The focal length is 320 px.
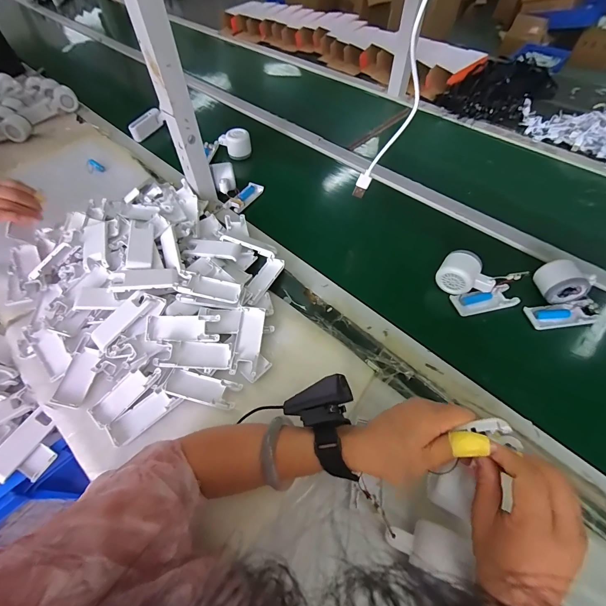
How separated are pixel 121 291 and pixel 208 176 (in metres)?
0.30

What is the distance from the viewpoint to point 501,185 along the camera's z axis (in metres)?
0.72

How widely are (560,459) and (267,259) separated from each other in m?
0.50

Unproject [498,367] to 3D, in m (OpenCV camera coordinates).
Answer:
(0.314, 0.106, 0.533)

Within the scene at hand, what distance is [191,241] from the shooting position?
1.932 feet

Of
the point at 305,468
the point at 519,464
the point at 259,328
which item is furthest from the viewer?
the point at 259,328

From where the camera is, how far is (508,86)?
94.4cm

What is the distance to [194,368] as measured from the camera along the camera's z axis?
0.46 m

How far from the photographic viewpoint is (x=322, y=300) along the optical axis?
21.56 inches

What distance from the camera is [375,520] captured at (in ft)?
1.18

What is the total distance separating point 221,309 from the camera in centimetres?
49.9

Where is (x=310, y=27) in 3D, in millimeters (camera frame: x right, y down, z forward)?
(23, -1050, 1240)

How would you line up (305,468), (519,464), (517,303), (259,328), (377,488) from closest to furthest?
(519,464), (305,468), (377,488), (259,328), (517,303)

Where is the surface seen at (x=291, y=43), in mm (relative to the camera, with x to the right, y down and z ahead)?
(-47, -976, 1221)

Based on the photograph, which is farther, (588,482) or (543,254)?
(543,254)

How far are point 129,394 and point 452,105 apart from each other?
105.3 cm

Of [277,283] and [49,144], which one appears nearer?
[277,283]

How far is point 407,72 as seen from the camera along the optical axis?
3.025ft

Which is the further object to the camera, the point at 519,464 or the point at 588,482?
the point at 588,482

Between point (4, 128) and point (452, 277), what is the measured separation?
1.16 m

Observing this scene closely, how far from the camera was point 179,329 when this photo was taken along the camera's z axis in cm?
47.7

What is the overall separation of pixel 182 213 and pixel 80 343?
11.40 inches

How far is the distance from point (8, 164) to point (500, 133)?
4.345 feet
